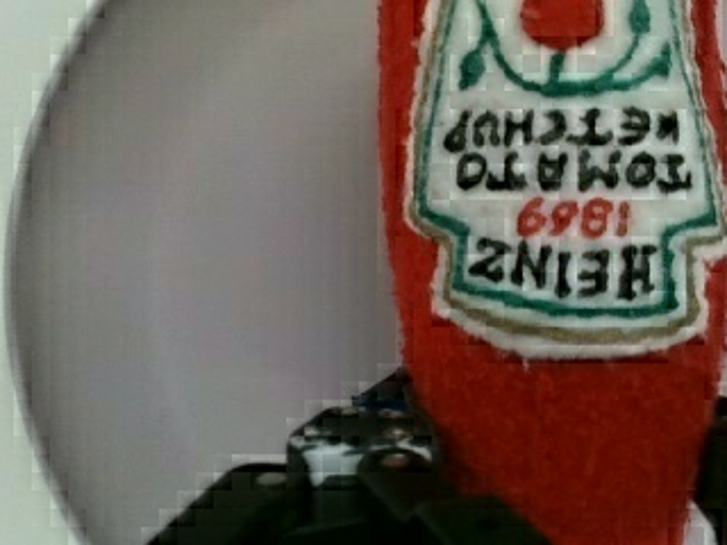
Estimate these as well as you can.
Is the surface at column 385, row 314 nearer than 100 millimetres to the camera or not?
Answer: no
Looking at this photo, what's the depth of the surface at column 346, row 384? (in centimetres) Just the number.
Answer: 18.6
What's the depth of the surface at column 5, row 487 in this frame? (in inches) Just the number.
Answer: 7.4
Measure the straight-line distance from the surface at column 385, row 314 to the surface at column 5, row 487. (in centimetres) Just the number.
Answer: 10.9
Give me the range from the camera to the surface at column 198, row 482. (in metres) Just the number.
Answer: 0.189
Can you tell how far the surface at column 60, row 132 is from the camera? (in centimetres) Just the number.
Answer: 17.8
